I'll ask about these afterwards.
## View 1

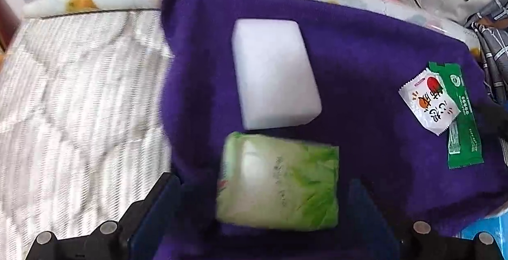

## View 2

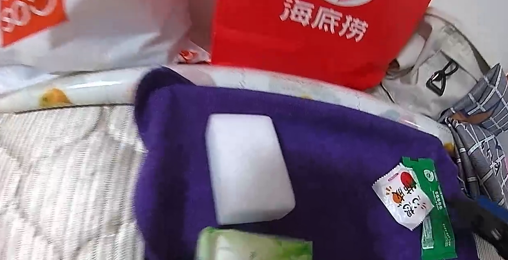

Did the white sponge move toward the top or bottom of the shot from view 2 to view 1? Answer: top
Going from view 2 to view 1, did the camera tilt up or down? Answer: down
